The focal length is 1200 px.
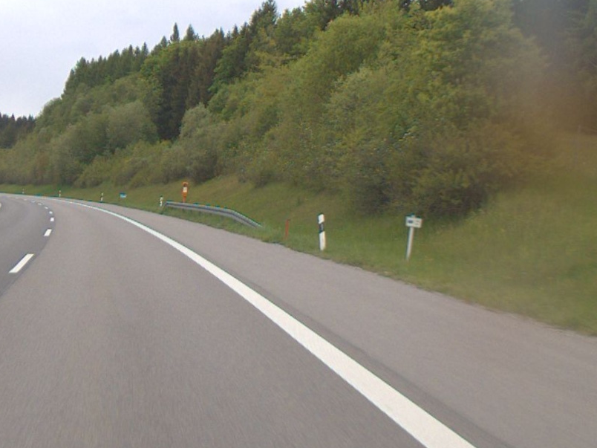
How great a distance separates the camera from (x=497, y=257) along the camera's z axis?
28.1 metres

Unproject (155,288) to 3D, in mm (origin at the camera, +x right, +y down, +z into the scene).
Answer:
(-2264, 977, 18939)

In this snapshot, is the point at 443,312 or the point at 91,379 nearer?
the point at 91,379

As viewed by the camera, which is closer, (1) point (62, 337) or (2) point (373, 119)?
(1) point (62, 337)

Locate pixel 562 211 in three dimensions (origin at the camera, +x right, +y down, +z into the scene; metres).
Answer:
(6.34, -0.31, 29.98)

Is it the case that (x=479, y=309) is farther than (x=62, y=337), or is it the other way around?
(x=479, y=309)

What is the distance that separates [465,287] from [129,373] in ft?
32.2

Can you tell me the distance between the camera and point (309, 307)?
53.1 feet

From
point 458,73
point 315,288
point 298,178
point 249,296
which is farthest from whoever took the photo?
point 298,178

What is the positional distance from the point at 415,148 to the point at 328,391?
31.0 meters

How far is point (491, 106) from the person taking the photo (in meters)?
37.9

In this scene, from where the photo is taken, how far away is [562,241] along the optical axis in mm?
26290

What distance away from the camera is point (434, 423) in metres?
8.16

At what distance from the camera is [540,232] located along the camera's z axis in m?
28.7

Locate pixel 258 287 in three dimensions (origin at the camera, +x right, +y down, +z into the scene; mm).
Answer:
(-649, 976, 19345)

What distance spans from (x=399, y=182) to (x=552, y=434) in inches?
1241

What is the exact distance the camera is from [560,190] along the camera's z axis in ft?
120

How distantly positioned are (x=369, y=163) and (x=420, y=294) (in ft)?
95.5

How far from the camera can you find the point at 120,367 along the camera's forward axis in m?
10.3

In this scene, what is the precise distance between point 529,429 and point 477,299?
987 cm

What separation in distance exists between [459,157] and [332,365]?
85.5 ft

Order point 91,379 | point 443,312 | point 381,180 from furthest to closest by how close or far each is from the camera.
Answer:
point 381,180, point 443,312, point 91,379

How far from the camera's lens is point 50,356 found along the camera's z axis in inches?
433
